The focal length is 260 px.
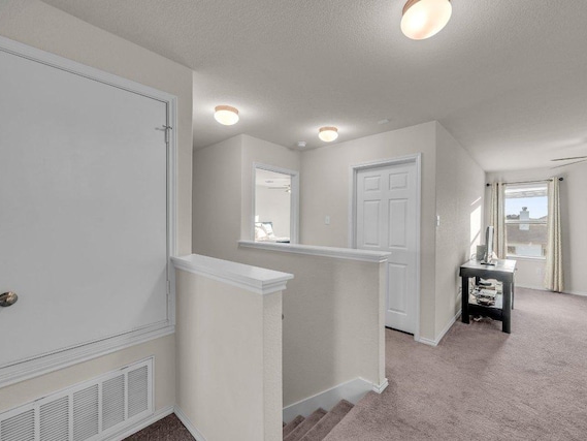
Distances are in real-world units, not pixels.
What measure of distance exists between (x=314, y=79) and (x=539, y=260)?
5831mm

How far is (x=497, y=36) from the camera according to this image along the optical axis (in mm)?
1475

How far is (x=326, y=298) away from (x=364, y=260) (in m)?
0.54

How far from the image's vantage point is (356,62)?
1.80 m

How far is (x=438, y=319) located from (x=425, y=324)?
0.17 metres

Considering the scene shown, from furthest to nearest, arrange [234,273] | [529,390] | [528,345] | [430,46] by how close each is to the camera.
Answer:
[528,345]
[529,390]
[430,46]
[234,273]

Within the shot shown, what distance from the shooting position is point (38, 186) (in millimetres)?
1380

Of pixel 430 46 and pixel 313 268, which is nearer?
pixel 430 46

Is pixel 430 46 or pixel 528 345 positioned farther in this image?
pixel 528 345

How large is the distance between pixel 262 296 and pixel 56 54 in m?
1.66

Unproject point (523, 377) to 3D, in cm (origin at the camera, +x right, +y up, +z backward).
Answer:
(194, -132, -209)

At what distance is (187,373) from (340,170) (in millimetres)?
2885

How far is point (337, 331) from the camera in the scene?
2215 millimetres

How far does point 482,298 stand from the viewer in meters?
3.32

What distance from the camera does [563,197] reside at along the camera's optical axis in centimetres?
460

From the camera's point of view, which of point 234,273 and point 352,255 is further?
point 352,255

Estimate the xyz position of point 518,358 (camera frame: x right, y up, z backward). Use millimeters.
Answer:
(2157, -1323, -2386)

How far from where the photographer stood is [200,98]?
7.97 feet

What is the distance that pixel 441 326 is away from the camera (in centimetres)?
287

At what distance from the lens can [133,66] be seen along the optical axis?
170 centimetres

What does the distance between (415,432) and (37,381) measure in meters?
2.11

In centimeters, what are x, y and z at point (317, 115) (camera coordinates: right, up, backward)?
(26, 110, -273)

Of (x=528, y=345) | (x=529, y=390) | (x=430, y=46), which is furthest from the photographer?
(x=528, y=345)
